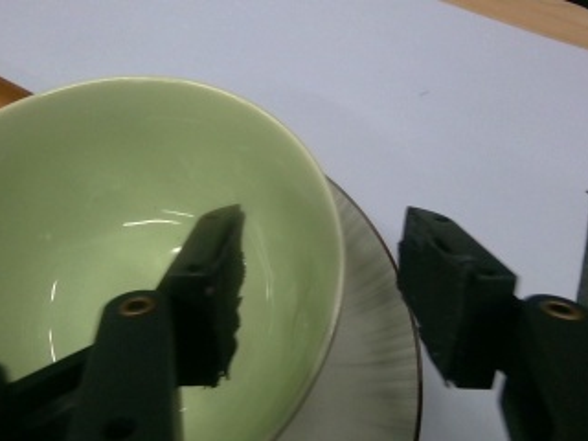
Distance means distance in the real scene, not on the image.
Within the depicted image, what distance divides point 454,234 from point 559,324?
0.091 ft

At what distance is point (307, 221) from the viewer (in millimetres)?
125

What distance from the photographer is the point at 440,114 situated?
0.796ft

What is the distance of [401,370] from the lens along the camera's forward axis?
0.14m

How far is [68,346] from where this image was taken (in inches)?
5.93

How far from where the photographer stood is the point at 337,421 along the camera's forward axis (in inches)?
5.61

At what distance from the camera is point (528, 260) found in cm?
19.8

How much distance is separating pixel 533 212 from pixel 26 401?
229 millimetres

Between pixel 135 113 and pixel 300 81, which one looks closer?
pixel 135 113

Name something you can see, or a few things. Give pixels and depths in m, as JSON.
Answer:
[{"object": "bowl", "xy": [76, 219], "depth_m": 0.157}]

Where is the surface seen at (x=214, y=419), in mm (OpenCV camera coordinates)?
(-30, 74, 147)

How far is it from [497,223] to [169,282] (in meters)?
0.19

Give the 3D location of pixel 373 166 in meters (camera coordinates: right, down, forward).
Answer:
(0.043, -0.030, 0.218)

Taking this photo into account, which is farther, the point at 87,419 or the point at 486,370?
the point at 486,370

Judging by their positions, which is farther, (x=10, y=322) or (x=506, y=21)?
(x=506, y=21)

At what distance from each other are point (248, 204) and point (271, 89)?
0.11 meters

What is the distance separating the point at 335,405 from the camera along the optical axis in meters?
0.14

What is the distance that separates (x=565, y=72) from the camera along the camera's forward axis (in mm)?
273
